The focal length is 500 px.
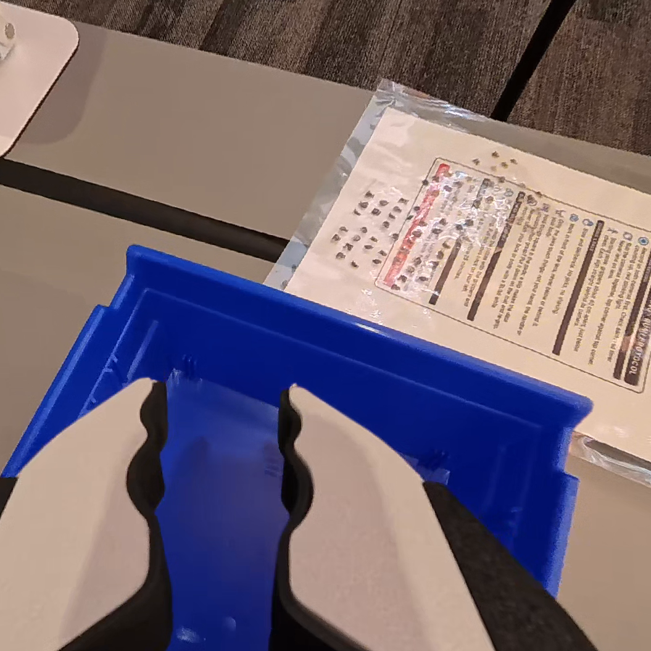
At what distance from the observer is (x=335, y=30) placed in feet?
5.532

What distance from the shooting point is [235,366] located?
284 mm

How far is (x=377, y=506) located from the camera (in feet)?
0.281

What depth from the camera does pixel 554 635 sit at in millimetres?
67

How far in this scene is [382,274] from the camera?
372mm

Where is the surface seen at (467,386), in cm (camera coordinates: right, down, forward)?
(6.0, 3.2, 24.0)

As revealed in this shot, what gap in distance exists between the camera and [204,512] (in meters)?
0.264

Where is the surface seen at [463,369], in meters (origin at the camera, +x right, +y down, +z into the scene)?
(0.056, 0.024, 0.233)

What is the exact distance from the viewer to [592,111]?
5.365 ft

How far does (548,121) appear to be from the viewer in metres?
1.598

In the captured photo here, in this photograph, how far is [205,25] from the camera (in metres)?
1.637
